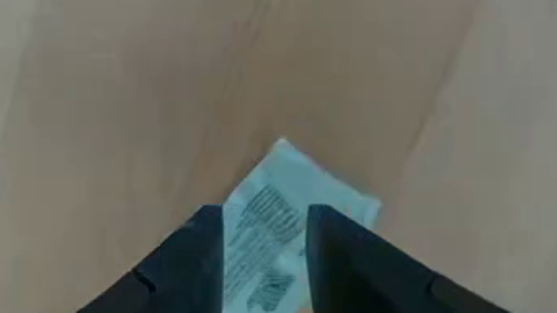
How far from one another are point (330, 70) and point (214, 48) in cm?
2.7

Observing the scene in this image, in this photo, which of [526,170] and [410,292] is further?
[526,170]

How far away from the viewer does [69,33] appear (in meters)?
0.111

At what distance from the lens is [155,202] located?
0.125 metres

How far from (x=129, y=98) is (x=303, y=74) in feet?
0.131

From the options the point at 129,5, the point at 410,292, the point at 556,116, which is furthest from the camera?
the point at 556,116

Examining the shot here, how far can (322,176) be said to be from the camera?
0.421 feet

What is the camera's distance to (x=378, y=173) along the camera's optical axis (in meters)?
0.132

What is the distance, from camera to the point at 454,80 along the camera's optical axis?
5.05 inches

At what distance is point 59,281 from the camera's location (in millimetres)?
127

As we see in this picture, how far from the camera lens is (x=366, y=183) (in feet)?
0.434

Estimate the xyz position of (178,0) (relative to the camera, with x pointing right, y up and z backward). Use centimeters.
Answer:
(-2.2, 3.4, -11.3)

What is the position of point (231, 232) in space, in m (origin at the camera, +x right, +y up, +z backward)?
(-0.012, -0.018, -0.128)

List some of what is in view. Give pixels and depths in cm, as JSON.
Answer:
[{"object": "green-and-white sachet", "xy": [276, 230], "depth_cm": 13.0}]

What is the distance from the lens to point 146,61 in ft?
0.379

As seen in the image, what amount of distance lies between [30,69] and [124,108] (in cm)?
2.3

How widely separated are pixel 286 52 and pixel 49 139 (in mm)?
58

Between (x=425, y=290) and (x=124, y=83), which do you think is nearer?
(x=425, y=290)
